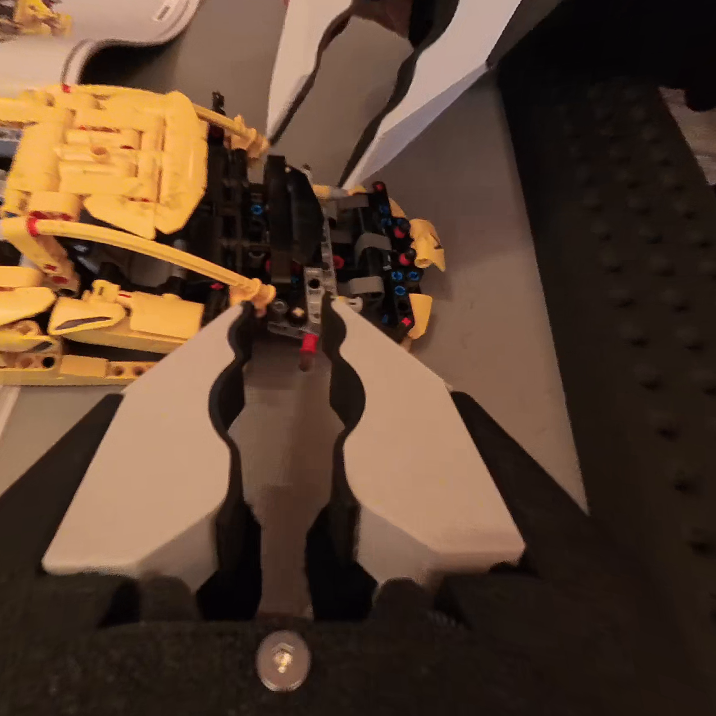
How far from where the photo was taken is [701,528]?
0.187 metres

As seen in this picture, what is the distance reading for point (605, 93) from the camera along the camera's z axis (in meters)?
0.329

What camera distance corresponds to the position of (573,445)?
217 millimetres

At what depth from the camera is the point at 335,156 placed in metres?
0.277

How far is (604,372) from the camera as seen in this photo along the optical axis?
0.220 metres

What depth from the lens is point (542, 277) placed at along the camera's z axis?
0.859 ft

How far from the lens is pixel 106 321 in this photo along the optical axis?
14.4 centimetres

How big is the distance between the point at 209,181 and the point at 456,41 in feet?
0.345

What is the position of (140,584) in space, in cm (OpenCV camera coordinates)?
(-3.1, 3.1, 6.0)

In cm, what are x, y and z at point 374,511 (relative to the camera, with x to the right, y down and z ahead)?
(0.2, 2.3, 7.2)

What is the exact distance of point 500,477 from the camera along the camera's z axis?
0.265 ft

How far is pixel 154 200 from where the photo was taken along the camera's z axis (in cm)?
14.1

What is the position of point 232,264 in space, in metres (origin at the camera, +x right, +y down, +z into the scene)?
(-0.050, -0.037, 0.168)

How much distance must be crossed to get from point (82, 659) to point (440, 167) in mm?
301
